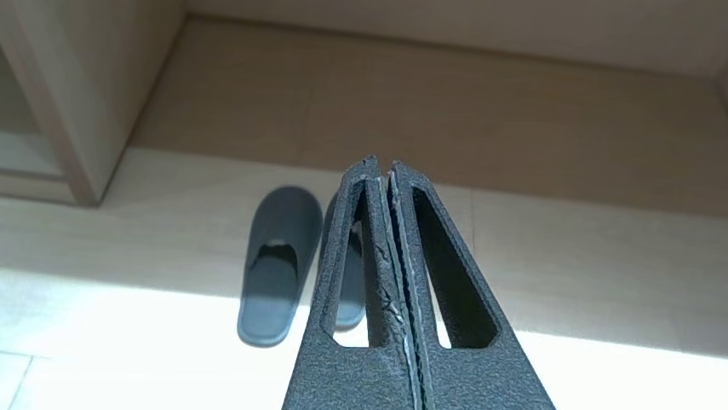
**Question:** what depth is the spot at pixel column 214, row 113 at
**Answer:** 100.6 centimetres

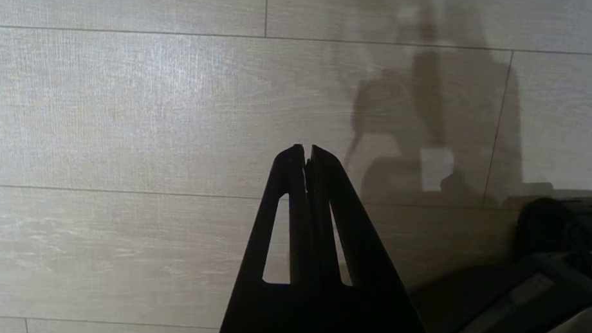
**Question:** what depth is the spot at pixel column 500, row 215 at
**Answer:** 55.4 centimetres

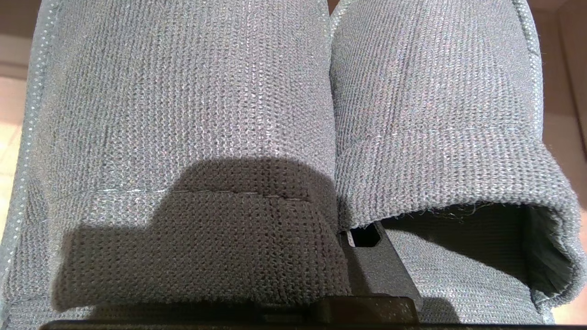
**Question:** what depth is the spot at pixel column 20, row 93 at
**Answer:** 74.9 centimetres

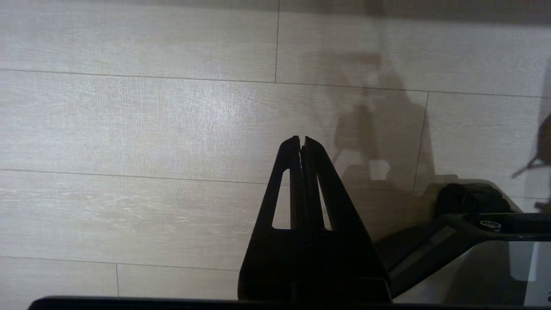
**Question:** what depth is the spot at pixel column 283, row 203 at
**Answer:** 55.9 centimetres

